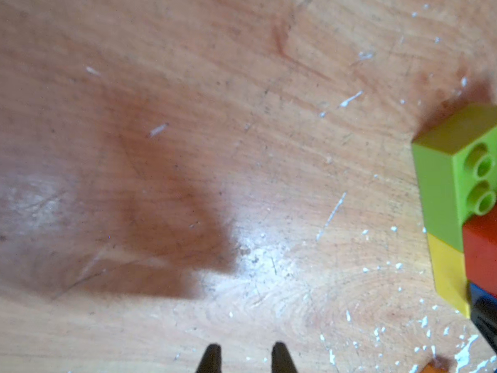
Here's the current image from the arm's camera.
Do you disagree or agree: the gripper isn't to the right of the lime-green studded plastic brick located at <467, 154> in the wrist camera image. agree
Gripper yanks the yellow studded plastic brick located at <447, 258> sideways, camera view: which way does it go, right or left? left
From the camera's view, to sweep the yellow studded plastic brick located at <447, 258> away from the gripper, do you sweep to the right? yes
